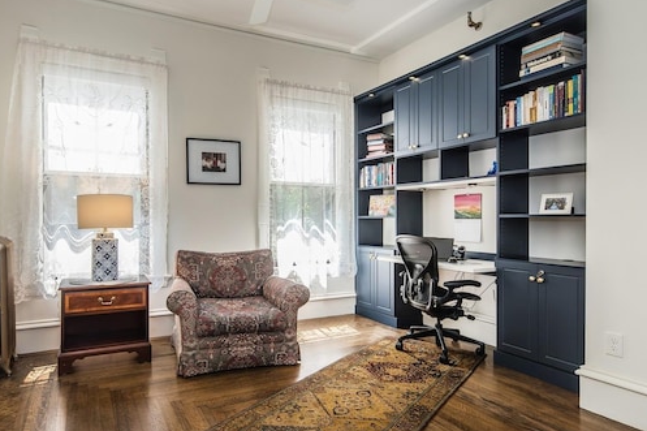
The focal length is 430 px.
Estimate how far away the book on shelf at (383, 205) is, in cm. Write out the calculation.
Edge pixels: (368, 205), (395, 205)
True span ~ 28.7 cm
Span in pixels = 395 - 368 = 27 px
Distance from the camera = focal length * true span / span in pixels = 430 * 28.7 / 27 = 457.1 cm
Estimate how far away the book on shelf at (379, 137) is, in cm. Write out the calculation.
Edge pixels: (365, 137), (393, 136)
True span ~ 30.1 cm
Span in pixels = sqrt((393 - 365)**2 + (137 - 136)**2) = 28 px
Distance from the camera = focal length * true span / span in pixels = 430 * 30.1 / 28 = 462.2 cm
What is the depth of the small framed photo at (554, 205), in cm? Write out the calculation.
Edge pixels: (540, 203), (572, 203)
True span ~ 23.4 cm
Span in pixels = 572 - 540 = 32 px
Distance from the camera = focal length * true span / span in pixels = 430 * 23.4 / 32 = 314.4 cm
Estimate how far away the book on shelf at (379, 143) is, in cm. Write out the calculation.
Edge pixels: (366, 142), (393, 142)
True span ~ 28.8 cm
Span in pixels = 393 - 366 = 27 px
Distance from the camera = focal length * true span / span in pixels = 430 * 28.8 / 27 = 458.7 cm
